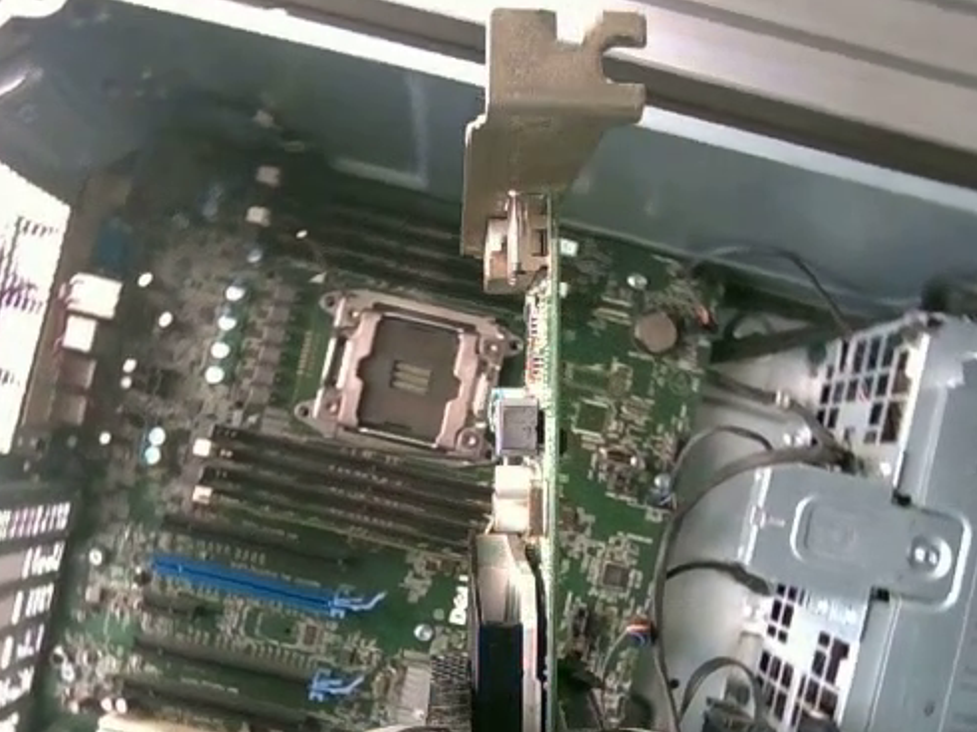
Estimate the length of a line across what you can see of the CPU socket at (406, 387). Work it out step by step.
Actual size ≈ 6.9 cm
Edges: (395, 439), (425, 304)
Size in pixels = sqrt((425 - 395)^2 + (439 - 304)^2) = 138 px
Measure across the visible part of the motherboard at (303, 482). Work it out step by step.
Actual size ≈ 29.1 cm
Edges: (77, 455), (661, 525)
Size in pixels = sqrt((661 - 77)^2 + (525 - 455)^2) = 588 px
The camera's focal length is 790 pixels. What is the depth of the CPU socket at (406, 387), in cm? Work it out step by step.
Depth = focal length * actual size / size in pixels = 790 * 6.9 / 138 = 39.5 cm
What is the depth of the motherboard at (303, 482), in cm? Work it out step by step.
Depth = focal length * actual size / size in pixels = 790 * 29.1 / 588 = 39.1 cm
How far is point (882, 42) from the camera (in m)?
0.42
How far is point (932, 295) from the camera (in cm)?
35.4
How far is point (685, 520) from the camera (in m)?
0.40
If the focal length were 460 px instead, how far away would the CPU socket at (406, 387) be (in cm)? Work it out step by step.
Depth = focal length * actual size / size in pixels = 460 * 6.9 / 138 = 23.0 cm
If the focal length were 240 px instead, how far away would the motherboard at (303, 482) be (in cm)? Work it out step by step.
Depth = focal length * actual size / size in pixels = 240 * 29.1 / 588 = 11.9 cm
